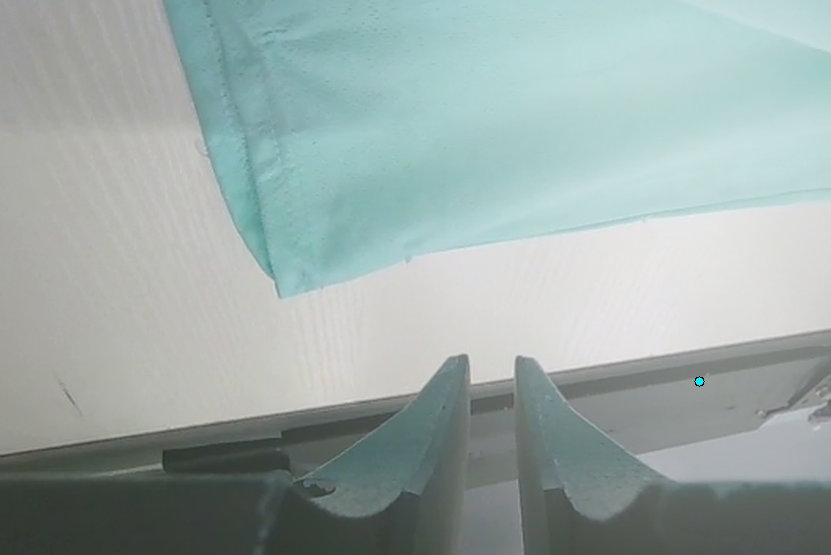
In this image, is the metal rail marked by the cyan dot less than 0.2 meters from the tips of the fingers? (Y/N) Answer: N
